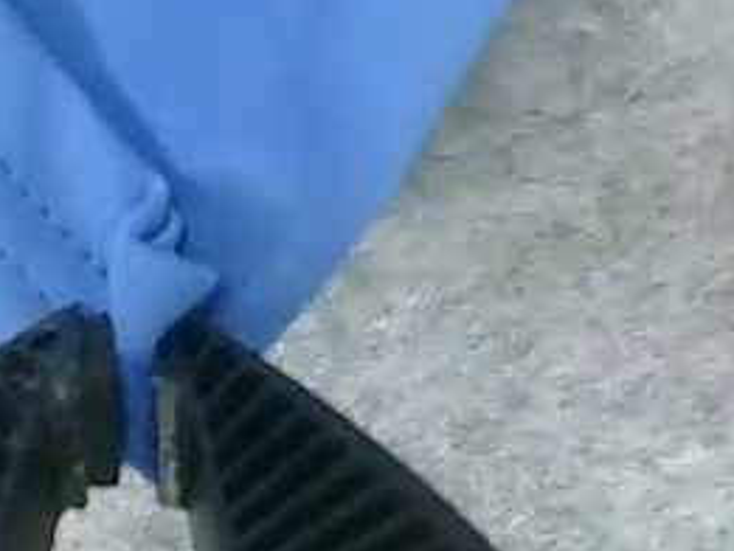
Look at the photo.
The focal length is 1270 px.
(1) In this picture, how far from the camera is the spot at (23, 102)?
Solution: 0.151m
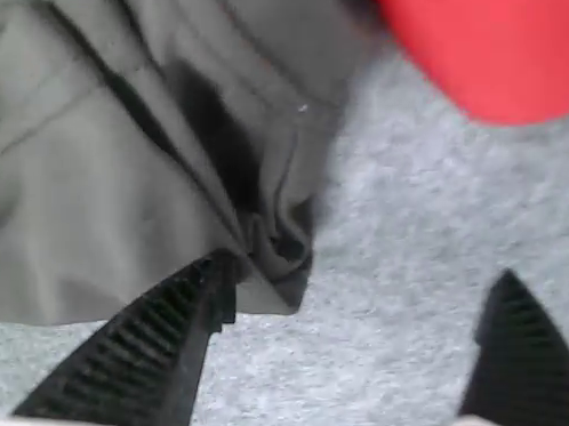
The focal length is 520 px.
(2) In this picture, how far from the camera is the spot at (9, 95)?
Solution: 0.122m
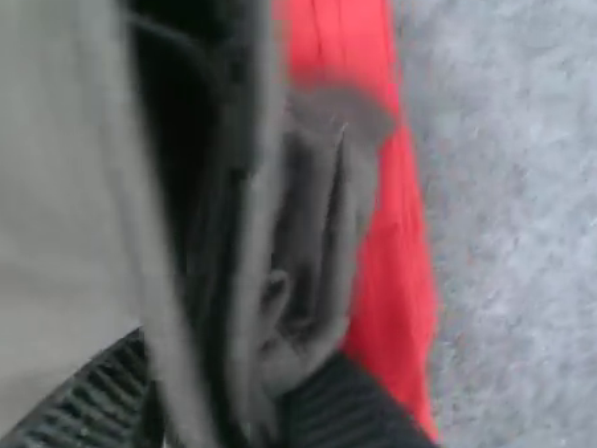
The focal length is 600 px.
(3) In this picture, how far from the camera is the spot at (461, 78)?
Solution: 0.192m
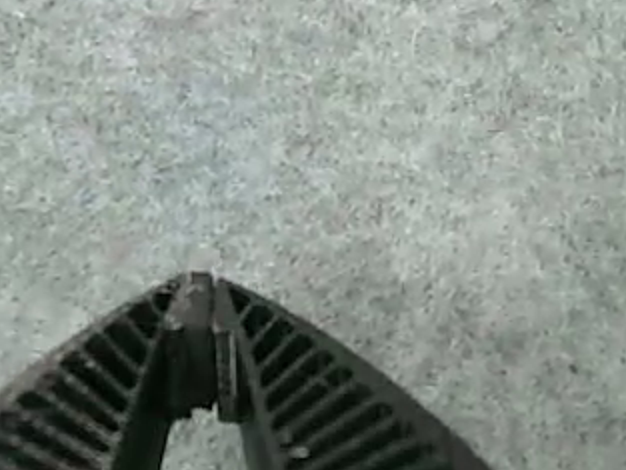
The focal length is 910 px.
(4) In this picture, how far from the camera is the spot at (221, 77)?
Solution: 0.166m
